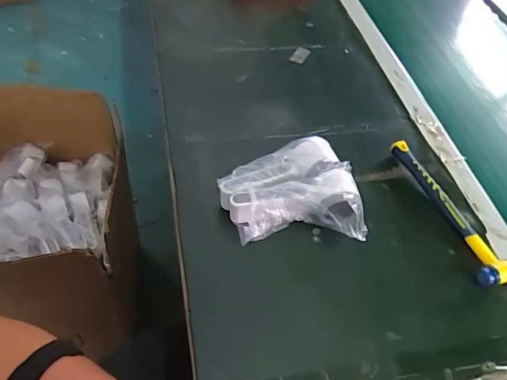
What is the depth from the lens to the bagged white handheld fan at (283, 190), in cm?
58.6
